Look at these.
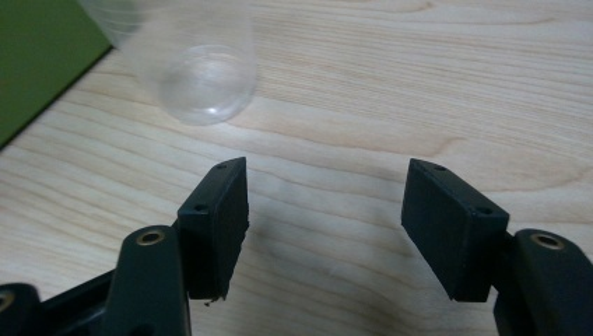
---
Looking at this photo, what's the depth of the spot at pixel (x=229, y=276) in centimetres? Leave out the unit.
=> 7.7
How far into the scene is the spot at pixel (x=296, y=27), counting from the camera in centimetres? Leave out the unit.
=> 17.2
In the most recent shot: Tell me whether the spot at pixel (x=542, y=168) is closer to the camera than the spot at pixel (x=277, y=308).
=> No.
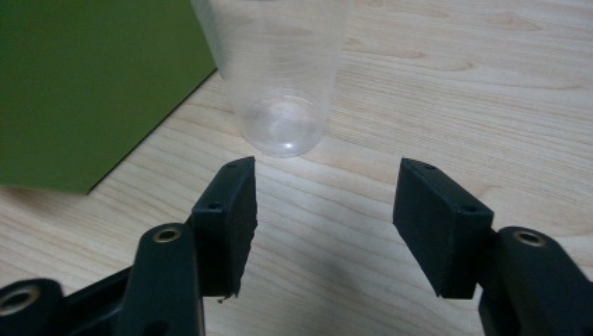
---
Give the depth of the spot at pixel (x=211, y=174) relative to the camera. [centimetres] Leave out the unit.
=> 16.1
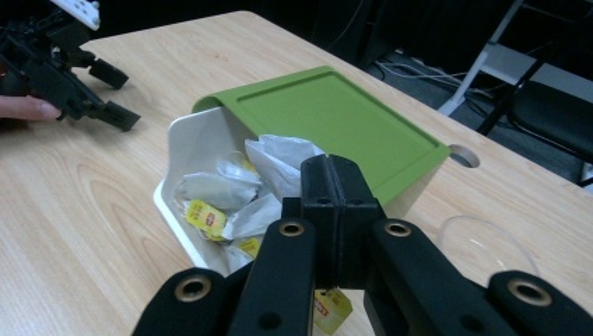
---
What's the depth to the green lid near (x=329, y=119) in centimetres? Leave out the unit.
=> 23.1
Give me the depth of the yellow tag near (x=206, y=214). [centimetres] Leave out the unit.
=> 25.1
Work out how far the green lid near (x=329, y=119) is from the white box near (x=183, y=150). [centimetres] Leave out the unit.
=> 11.2
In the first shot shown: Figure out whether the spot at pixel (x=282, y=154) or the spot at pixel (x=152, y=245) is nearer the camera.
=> spot at pixel (x=152, y=245)
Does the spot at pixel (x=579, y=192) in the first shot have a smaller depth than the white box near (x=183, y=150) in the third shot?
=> Yes.
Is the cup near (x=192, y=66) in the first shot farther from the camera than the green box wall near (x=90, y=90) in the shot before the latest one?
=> No.
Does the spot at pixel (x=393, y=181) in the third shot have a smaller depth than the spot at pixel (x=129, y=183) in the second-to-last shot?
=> No.
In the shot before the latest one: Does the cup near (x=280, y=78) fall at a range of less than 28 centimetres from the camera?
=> Yes.
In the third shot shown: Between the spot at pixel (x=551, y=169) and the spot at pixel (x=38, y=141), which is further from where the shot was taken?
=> spot at pixel (x=551, y=169)
